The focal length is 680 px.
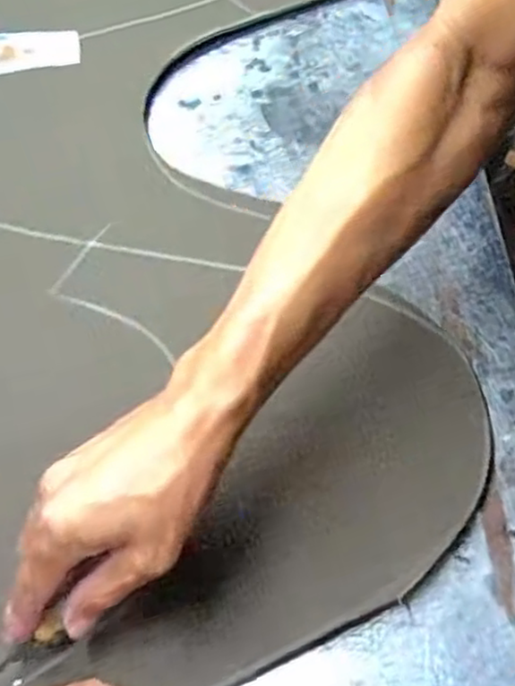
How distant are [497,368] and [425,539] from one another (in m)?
0.122

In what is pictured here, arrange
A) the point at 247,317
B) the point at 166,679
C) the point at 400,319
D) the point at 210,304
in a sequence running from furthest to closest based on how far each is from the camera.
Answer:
the point at 210,304 > the point at 400,319 > the point at 166,679 > the point at 247,317

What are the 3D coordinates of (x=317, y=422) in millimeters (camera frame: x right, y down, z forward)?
(42, 49, 469)

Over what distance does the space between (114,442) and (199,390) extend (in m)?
0.050

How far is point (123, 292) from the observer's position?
0.539 metres

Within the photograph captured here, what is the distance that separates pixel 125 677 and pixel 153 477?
120mm

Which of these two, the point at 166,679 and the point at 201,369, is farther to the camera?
the point at 166,679

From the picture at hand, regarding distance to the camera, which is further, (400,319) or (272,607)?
(400,319)

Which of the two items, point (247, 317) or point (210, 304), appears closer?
point (247, 317)

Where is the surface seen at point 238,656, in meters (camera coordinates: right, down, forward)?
(-0.006, 0.162, 0.412)

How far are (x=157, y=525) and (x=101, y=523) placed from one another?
2.6cm

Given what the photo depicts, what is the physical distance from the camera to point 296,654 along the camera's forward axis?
0.411 meters

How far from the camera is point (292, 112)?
0.579 metres

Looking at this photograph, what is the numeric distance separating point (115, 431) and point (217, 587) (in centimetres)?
11.6

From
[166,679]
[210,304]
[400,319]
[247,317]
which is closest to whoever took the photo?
[247,317]

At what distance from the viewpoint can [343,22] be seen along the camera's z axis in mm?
619

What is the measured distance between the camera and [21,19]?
695 millimetres

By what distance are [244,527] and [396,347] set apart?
15.0cm

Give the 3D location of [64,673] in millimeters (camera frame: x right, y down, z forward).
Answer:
(-94, 164, 414)

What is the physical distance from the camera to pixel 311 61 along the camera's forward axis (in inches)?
23.79

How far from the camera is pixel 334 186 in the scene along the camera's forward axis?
13.86 inches

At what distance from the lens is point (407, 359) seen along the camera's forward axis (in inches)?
18.81

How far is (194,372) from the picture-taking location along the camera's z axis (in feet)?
1.228
